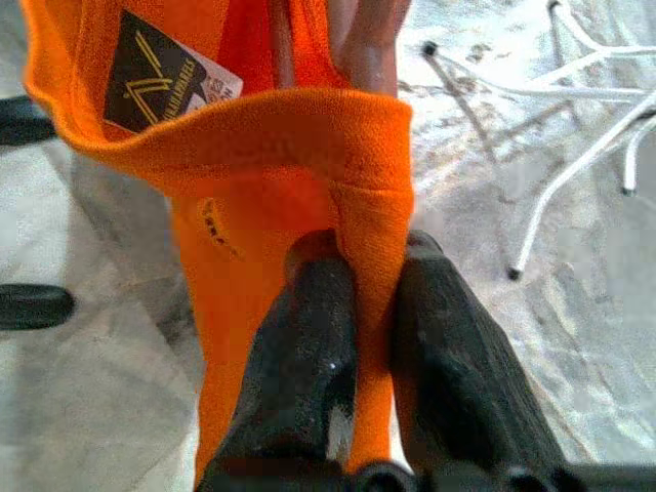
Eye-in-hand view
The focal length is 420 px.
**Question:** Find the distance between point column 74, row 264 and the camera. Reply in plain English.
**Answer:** About 26.1 inches.

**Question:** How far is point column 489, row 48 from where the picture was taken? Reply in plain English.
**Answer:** Approximately 40.1 inches.

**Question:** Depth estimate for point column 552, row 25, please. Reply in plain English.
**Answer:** Estimated at 43.8 inches.

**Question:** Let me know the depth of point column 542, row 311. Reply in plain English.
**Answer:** 40.5 inches.

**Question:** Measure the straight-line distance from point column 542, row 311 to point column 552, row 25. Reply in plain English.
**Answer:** I get 29.9 inches.

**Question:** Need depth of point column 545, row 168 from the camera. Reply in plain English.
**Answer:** I'd estimate 42.0 inches.

